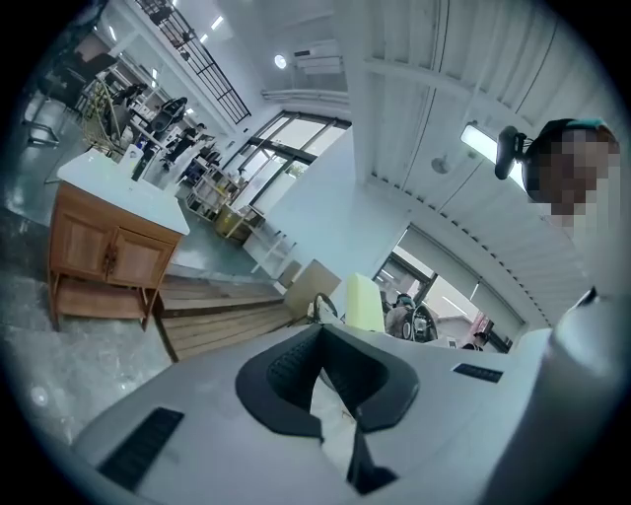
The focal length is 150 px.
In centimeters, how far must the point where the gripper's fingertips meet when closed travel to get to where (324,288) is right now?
226.6

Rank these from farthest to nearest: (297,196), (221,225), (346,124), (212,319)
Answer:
(346,124), (297,196), (221,225), (212,319)

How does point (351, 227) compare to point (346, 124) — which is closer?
point (351, 227)

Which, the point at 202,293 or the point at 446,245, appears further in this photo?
the point at 446,245

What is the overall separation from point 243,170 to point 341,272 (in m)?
4.186

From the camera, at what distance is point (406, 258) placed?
2.377 metres

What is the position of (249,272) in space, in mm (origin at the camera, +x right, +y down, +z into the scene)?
(-987, 301, 2037)

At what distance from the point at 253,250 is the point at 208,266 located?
1.301 metres

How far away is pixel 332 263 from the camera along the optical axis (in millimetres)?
2408

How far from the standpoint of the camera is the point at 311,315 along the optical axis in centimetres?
207.3

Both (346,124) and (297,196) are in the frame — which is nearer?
(297,196)

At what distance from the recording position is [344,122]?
139.51 inches

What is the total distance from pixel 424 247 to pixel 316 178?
7.989 ft

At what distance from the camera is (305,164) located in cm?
348.4

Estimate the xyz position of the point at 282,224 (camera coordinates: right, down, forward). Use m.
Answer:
(-0.685, -0.526, 2.782)

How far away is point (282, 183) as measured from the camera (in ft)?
11.362

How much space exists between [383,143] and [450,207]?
1.392m

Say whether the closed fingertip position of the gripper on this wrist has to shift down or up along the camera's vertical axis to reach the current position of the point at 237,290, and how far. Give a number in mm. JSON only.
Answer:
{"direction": "down", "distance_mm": 384}

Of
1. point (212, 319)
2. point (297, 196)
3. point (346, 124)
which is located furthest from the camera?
point (346, 124)

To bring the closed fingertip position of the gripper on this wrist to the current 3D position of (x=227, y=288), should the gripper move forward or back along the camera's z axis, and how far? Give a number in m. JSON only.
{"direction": "forward", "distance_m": 1.314}

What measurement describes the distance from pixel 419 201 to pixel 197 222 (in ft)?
12.256

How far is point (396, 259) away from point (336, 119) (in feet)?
14.423

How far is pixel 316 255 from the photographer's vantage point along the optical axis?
2495 millimetres

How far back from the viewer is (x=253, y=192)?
3.583m

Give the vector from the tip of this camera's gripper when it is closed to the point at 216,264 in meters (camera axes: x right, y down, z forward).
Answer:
(-1.192, 0.097, 1.430)

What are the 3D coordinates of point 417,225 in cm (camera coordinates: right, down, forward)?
(168.5, -45.2, 225.7)

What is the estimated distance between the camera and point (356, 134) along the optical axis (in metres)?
1.657
